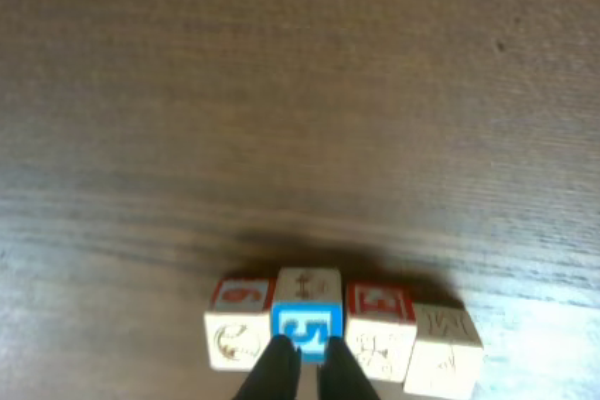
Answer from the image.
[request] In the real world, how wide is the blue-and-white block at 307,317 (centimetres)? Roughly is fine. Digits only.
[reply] 3
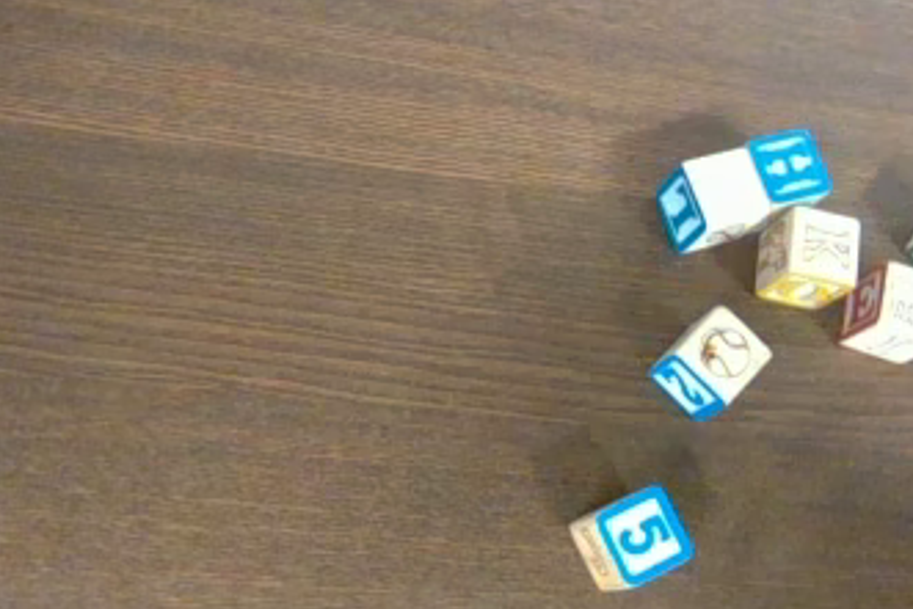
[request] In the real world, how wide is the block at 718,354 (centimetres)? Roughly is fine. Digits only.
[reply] 4
